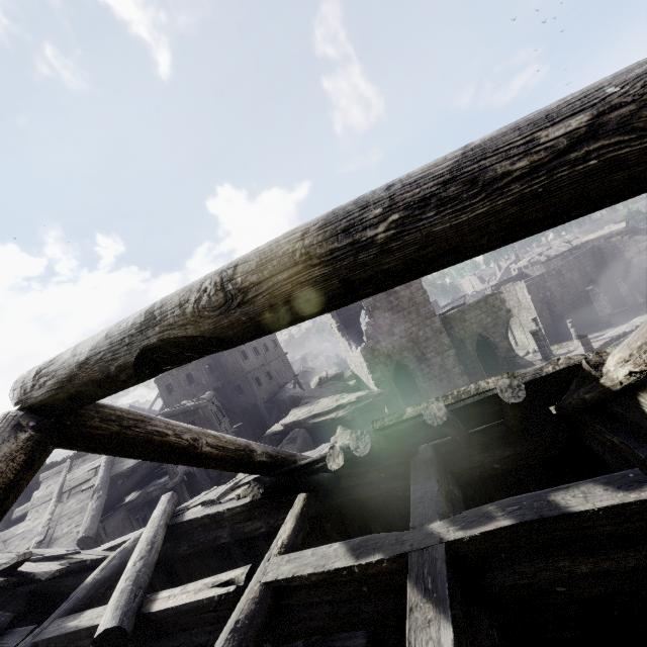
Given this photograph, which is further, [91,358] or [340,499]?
[340,499]

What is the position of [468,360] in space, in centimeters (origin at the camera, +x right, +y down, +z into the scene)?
(1049, 267, 2339)

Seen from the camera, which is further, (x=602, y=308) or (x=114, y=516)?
(x=602, y=308)

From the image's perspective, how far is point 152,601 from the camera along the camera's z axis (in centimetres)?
484

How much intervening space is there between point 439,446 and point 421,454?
1.35ft

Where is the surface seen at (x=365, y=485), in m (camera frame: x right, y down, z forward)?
(0.80, 3.09, 6.16)

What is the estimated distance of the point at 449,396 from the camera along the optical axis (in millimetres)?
3920

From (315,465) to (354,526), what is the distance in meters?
2.58

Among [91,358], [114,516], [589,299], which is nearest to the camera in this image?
[91,358]

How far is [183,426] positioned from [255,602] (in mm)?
2251

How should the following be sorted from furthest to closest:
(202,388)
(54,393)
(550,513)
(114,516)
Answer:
(202,388), (114,516), (550,513), (54,393)

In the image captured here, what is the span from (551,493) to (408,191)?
11.9 ft

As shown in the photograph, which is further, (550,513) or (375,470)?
(375,470)

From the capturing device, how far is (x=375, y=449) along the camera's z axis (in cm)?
387

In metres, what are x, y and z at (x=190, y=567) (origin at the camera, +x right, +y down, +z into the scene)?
(-3.11, 5.72, 7.57)

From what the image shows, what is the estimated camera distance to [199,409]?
1822 cm

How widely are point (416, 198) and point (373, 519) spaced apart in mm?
6599

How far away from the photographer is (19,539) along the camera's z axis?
12938mm

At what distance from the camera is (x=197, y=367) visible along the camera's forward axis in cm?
2691

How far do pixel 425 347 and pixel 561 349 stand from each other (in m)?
16.7

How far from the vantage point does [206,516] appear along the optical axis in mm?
7211

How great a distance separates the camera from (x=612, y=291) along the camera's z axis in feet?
111

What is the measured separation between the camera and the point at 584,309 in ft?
108
